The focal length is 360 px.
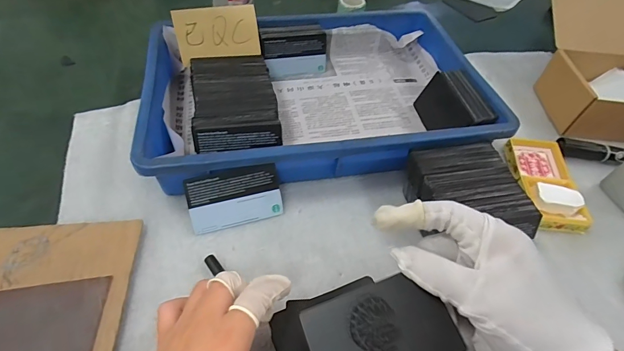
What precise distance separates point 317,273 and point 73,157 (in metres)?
0.287

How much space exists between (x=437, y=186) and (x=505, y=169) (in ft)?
0.244

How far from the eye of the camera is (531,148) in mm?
420

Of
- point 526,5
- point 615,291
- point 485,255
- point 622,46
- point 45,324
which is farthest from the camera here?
point 526,5

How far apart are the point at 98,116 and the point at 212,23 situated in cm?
17.4

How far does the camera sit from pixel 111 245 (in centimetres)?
31.1

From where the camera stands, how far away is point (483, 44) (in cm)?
61.4

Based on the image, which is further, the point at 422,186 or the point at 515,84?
the point at 515,84

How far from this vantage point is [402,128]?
428 mm

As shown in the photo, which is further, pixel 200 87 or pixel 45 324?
pixel 200 87

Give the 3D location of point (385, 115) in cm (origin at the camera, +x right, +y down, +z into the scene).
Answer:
(9.0, -7.4, 44.1)

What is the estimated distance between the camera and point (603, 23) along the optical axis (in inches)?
18.87

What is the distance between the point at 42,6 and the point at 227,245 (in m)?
0.529

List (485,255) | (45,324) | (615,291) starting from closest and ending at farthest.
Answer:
(485,255), (45,324), (615,291)

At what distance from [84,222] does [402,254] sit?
0.283 m

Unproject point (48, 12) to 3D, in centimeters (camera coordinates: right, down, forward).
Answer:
(-40.9, -25.3, 53.9)

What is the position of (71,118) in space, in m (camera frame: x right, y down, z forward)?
(-0.283, -0.067, 0.412)

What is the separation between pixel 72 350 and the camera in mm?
258

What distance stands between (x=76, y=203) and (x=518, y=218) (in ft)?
1.335

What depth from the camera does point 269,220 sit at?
34.8 cm

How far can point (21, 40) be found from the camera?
49.2 centimetres

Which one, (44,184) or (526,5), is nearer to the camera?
(44,184)

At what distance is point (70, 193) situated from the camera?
13.72 inches
